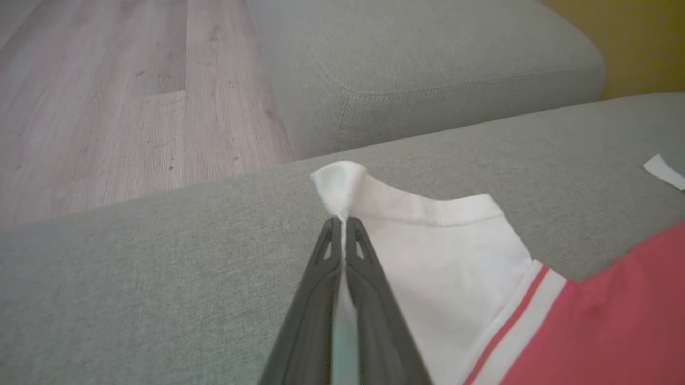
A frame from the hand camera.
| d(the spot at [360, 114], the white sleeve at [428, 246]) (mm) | 227 |
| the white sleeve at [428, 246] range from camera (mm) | 159 |
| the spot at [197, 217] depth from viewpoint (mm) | 178 |
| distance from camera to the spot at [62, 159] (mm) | 645 |
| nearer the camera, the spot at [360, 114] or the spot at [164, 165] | spot at [360, 114] |
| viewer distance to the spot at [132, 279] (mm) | 148 |
